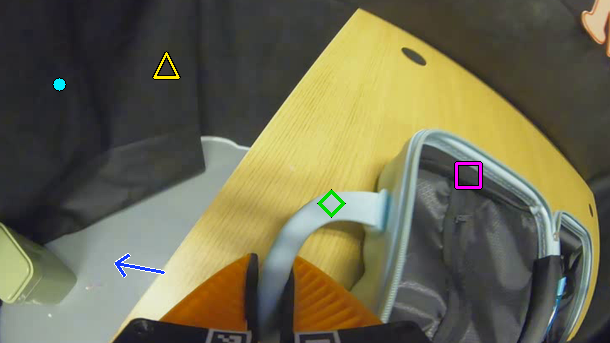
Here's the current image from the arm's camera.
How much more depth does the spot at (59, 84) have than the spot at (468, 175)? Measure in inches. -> 2.3
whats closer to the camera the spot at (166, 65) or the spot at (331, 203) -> spot at (331, 203)
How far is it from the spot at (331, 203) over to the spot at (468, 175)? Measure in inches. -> 6.0
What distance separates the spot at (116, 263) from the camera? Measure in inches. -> 22.9
